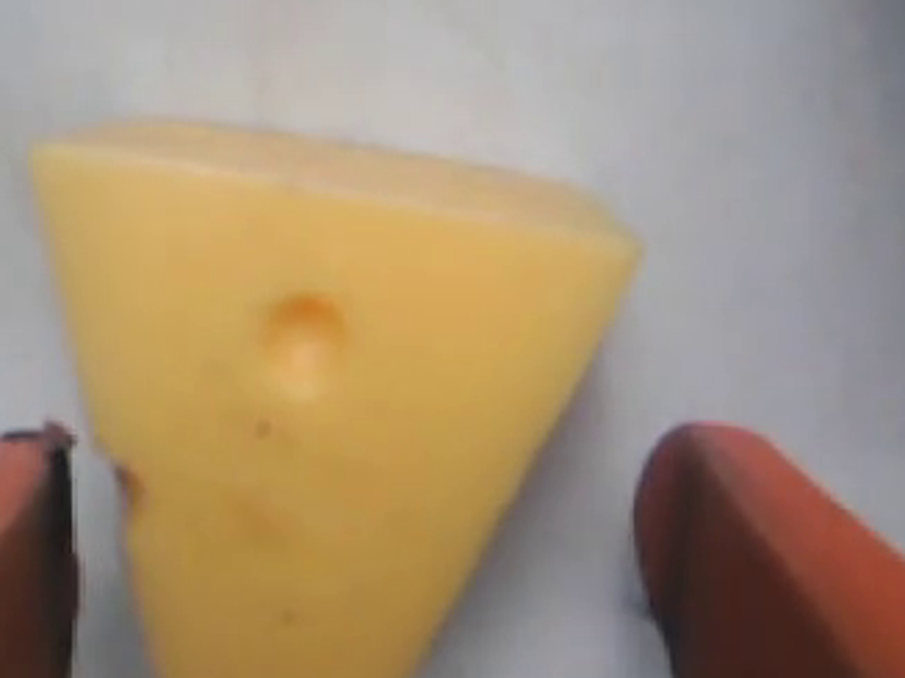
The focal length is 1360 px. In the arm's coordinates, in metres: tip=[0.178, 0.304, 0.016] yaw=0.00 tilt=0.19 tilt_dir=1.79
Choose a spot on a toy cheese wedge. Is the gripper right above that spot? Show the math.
Toy cheese wedge: at (319, 444)
Where the gripper would land: (376, 525)
Gap right in the picture ~ -0.005 m
Gap up in the picture ~ 0.010 m
Picture right, in the arm's axes = (cos(yaw), sin(yaw)) = (cos(0.00), sin(0.00)) = (1.000, 0.000)
Picture up, in the arm's axes = (-sin(yaw), cos(yaw)) = (0.000, 1.000)
Move = gap right * picture right + gap up * picture up = -0.005 * (1.000, 0.000) + 0.010 * (0.000, 1.000) = (-0.005, 0.010) m
Goal = tip + move = (0.178, 0.304) + (-0.005, 0.010) = (0.173, 0.314) m
Distance to move = sqrt((-0.005)**2 + 0.010**2) = 0.011 m
Lined up (within 0.02 m)? 0.011 < 0.02, so yes
